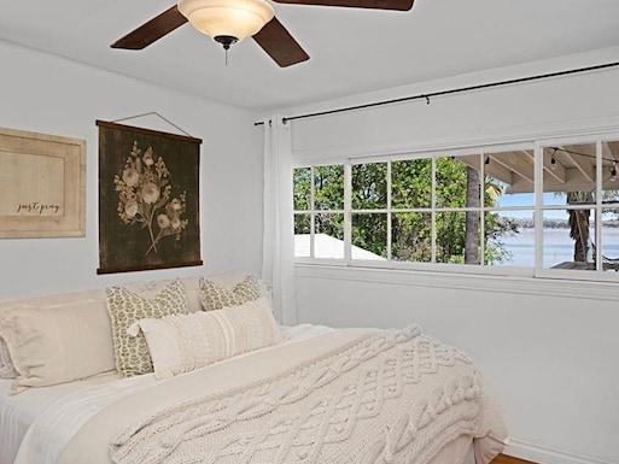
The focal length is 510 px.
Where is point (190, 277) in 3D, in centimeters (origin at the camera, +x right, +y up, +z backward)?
(-83, -32, -358)

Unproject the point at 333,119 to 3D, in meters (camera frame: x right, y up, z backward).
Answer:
(0.19, 0.90, -4.02)

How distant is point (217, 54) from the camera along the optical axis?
299 cm

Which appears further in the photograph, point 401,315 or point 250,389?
point 401,315

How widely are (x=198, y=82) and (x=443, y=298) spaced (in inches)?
89.3

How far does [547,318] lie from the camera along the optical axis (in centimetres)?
305

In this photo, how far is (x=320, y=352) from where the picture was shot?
255cm

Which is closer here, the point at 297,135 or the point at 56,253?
the point at 56,253

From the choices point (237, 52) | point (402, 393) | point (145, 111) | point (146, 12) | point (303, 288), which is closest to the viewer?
point (402, 393)

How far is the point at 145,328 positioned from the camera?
2.49 m

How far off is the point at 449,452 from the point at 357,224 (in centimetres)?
216

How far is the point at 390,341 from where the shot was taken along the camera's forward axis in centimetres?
263

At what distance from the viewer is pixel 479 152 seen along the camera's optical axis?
134 inches

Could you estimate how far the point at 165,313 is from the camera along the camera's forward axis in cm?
268

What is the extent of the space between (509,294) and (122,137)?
2705 millimetres

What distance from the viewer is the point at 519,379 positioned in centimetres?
315

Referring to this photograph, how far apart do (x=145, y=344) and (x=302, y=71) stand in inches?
76.4

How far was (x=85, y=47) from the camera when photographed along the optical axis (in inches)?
113

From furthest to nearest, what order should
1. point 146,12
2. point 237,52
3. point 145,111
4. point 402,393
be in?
1. point 145,111
2. point 237,52
3. point 146,12
4. point 402,393

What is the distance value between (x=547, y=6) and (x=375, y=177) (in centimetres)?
186

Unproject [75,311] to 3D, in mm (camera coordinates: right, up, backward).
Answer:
(-1153, -393, -2546)

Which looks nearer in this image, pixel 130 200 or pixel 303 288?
pixel 130 200

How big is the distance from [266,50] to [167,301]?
1.48 metres
